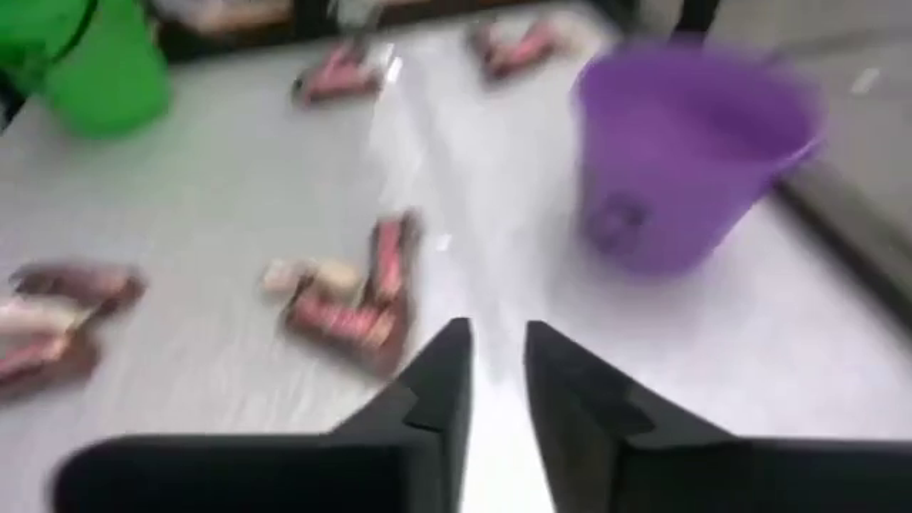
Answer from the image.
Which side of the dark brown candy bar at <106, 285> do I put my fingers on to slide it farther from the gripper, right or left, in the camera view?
right

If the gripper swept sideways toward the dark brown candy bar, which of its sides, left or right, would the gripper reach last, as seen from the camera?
left

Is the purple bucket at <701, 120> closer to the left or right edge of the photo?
right

